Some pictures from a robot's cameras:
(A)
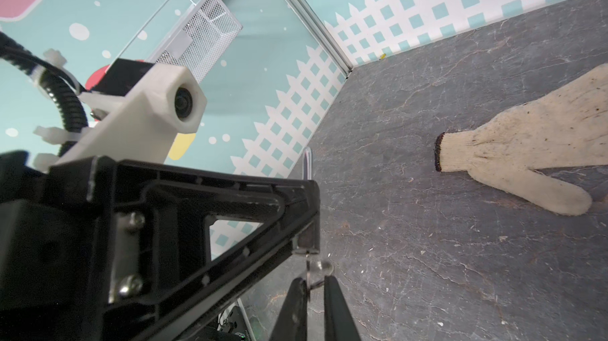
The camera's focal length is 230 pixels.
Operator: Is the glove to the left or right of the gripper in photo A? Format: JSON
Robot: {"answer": "right"}
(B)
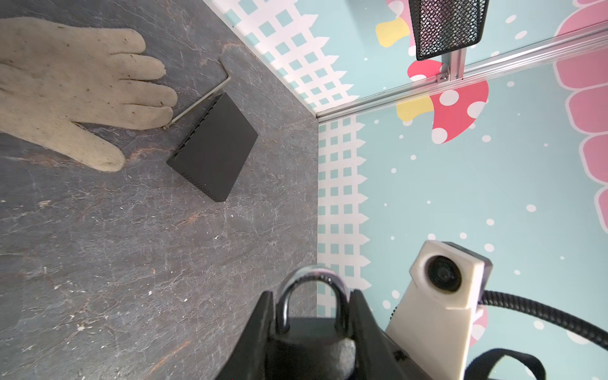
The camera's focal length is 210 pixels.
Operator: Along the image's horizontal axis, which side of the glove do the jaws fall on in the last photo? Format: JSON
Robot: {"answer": "right"}
